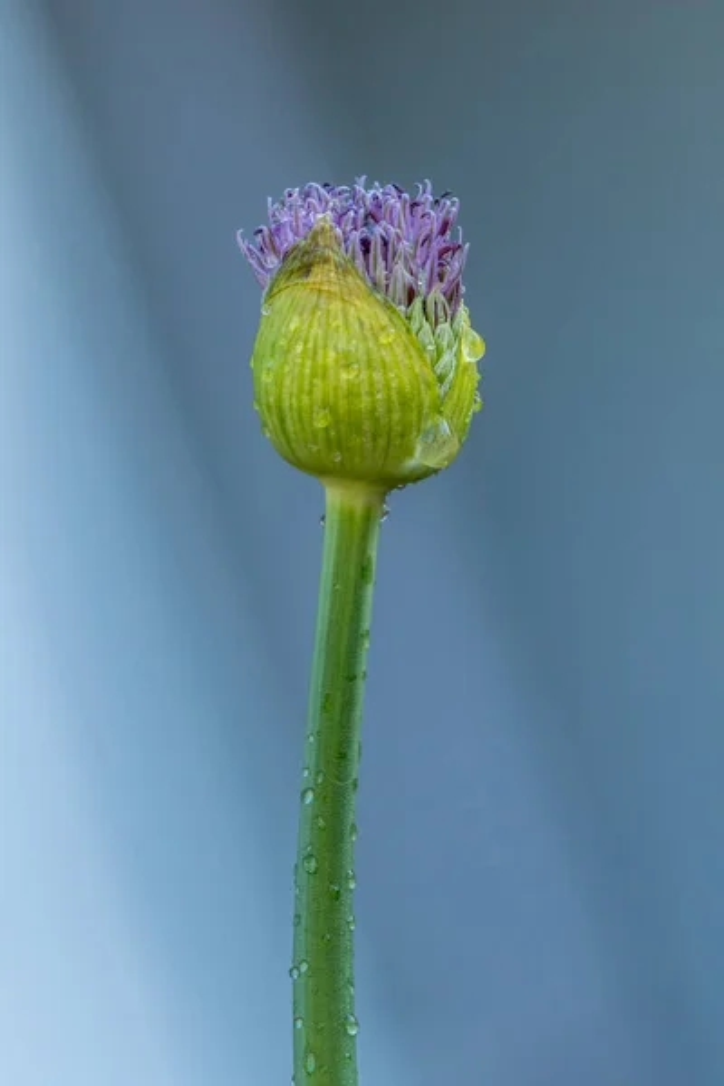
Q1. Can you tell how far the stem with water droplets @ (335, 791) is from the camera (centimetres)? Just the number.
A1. 26.8

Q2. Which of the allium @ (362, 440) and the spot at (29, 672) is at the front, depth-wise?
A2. allium @ (362, 440)

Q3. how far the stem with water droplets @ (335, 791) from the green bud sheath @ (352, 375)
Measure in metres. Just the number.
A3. 0.069

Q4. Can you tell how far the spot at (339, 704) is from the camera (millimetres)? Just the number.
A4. 269

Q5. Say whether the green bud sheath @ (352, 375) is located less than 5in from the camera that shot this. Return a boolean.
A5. false

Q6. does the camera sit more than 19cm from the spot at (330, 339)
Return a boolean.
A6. true

